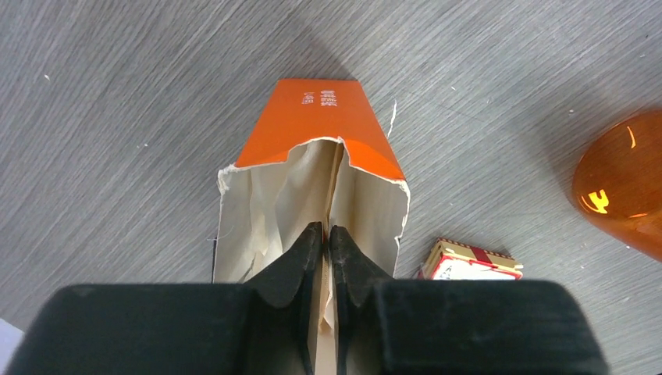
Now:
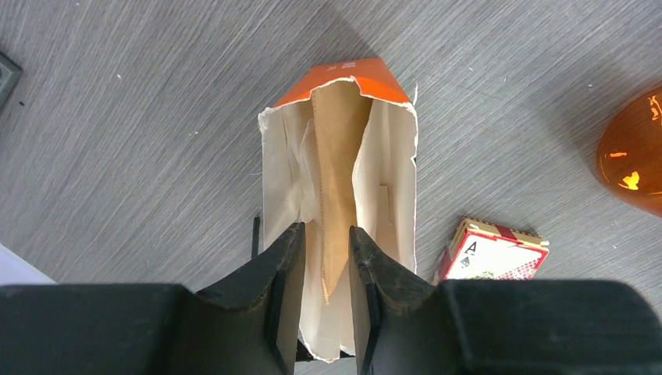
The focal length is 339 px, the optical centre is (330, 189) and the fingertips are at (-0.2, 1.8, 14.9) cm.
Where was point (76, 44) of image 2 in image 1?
out of view
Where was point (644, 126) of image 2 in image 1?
[618, 153]
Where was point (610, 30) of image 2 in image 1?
[595, 56]
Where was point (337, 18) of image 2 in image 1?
[310, 25]
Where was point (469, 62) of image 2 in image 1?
[452, 80]
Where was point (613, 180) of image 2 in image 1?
[586, 204]
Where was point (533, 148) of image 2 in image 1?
[512, 171]
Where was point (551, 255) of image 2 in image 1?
[523, 276]
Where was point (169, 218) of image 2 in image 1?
[115, 237]
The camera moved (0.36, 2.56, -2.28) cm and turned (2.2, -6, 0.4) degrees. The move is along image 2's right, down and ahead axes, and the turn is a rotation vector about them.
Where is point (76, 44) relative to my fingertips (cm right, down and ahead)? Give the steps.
Match in image 1: out of view, so can't triangulate
Depth ≈ 26.1 cm
Right of the camera ≈ -19.9 cm
Down from the camera ≈ -11.3 cm
Offset = (right, down, depth) - fingertips = (-19.9, -11.3, 26.1) - (-0.2, 1.8, 14.9) = (-19.7, -13.1, 11.2) cm
Would the fingertips close on that exact spot? no
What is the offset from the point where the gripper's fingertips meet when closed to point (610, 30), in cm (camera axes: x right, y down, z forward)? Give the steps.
Match in image 1: (595, 56)
Lens distortion: small
With the camera's turn undone = (595, 56) rotated by (-2.2, 6, -0.4) degrees = (652, 57)
Shift in x = 652 - 610 = 42 px
Pixels from centre = 652 - 330 = 322 px
Depth = (focal length · move right - pixels from centre · move ahead) / shift = (339 · 0.36 - 322 · (-2.28)) / 42 = (122.04 - (-734.16)) / 42 = 856.2 / 42 = 20.4 cm
Right of the camera ≈ 17.1 cm
Down from the camera ≈ -9.7 cm
Offset = (right, down, depth) - fingertips = (17.1, -9.7, 20.4) - (-0.2, 1.8, 14.9) = (17.3, -11.5, 5.5) cm
Would the fingertips close on that exact spot? no
